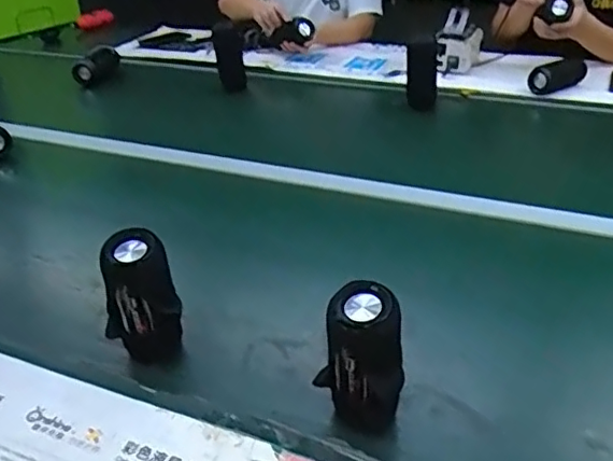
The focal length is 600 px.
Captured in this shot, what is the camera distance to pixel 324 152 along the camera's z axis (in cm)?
159.9

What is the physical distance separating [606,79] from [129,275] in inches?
52.85

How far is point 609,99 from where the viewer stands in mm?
1399

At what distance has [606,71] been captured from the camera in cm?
153.5

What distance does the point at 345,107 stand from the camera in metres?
1.553

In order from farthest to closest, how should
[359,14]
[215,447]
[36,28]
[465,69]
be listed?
[36,28], [359,14], [465,69], [215,447]

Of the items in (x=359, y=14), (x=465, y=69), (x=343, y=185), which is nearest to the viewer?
(x=343, y=185)

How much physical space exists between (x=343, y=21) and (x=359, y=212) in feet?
2.961

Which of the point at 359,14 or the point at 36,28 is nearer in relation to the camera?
the point at 359,14

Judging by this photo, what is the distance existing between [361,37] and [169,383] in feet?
5.088

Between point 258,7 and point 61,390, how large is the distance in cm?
137.0

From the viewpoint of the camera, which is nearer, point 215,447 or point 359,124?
point 215,447

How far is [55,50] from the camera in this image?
2.266m

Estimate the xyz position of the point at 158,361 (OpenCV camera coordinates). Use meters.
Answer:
(-0.167, 0.148, 0.680)

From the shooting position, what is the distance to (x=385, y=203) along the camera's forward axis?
119.0cm

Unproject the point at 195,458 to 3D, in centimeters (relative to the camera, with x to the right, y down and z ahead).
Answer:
(-10.3, 21.0, 55.4)

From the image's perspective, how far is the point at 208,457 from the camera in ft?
1.825

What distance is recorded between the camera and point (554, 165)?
1.482m

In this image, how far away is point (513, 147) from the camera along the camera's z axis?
151.4cm

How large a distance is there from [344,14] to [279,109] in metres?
0.572

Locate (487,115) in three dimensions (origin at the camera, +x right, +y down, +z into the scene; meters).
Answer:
(0.455, -0.288, 1.512)

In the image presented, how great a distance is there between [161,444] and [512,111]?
1214 millimetres

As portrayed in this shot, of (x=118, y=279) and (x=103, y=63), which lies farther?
(x=103, y=63)
